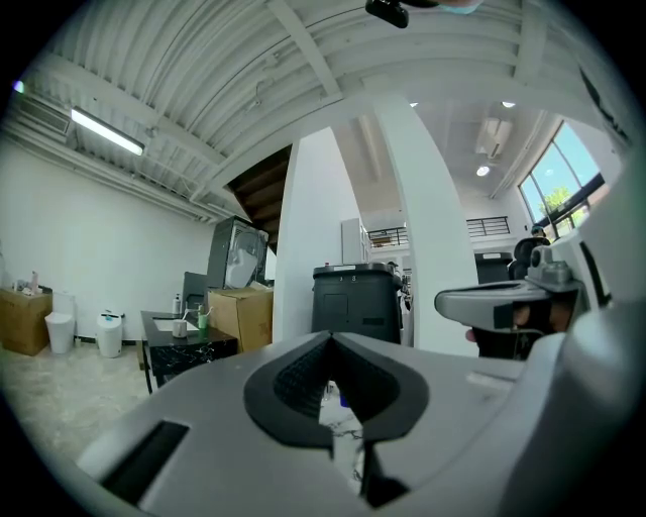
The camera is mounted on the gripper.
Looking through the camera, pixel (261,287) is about 139cm away.
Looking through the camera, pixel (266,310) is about 98cm away.
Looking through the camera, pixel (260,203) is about 232cm away.
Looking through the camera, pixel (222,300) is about 88cm away.
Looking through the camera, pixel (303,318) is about 110cm away.
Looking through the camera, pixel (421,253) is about 47cm away.
